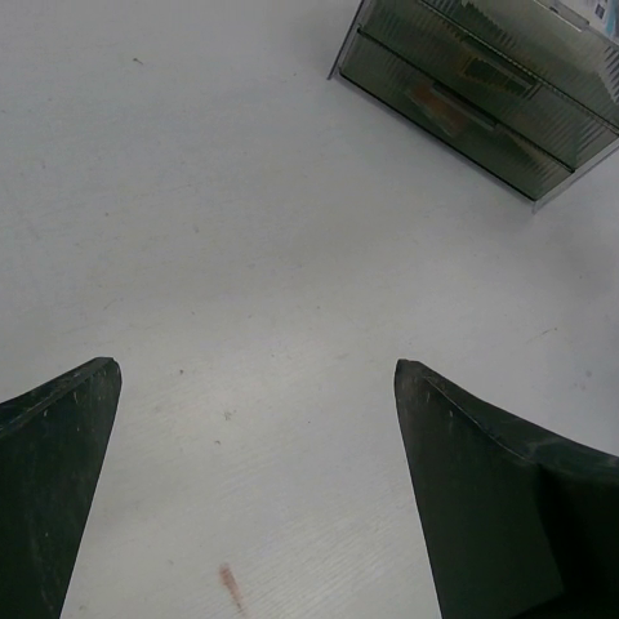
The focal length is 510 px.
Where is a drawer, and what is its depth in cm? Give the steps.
Pixel: (369, 65)
Opposite edges: (348, 51), (554, 186)
Size in pixels = sqrt((554 - 348)^2 + (186 - 51)^2) = 246 px
Real size ≈ 23.4 cm
Distance = focal length * real size / size in pixels = 510 * 23.4 / 246 = 48.5 cm
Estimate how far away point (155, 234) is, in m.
0.394
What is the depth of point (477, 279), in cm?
45.6
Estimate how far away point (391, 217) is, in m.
0.457
